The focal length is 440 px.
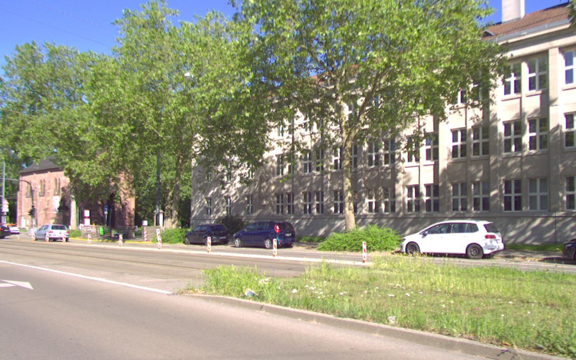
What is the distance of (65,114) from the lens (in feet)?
138

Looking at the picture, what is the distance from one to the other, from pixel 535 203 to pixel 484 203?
7.14 metres

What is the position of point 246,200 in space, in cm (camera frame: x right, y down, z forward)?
(-402, 196, 4264)

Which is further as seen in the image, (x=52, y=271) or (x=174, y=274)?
(x=52, y=271)

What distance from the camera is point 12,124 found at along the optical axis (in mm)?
43266

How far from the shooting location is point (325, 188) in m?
35.9

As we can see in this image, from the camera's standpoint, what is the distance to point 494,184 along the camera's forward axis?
26.9 meters

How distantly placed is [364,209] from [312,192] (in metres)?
5.42

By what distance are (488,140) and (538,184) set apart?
13.4 ft

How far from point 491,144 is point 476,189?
9.72ft

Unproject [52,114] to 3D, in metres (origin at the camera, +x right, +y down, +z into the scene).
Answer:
(-22.55, -6.02, 42.65)

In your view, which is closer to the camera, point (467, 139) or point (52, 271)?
point (52, 271)

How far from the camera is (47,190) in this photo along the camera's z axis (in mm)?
68168

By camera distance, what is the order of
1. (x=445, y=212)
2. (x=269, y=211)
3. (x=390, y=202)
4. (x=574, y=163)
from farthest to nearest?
1. (x=269, y=211)
2. (x=390, y=202)
3. (x=445, y=212)
4. (x=574, y=163)

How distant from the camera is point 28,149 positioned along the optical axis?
42126mm

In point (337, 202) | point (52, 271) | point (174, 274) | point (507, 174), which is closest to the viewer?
point (174, 274)

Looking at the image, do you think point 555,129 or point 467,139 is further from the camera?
point 467,139

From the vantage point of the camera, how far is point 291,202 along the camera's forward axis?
128 ft

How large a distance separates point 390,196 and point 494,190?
24.7 ft

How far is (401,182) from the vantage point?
31293mm

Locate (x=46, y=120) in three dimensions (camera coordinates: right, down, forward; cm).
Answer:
(-2305, -550, 4240)

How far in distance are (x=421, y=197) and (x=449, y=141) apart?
824cm

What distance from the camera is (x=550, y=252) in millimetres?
19455
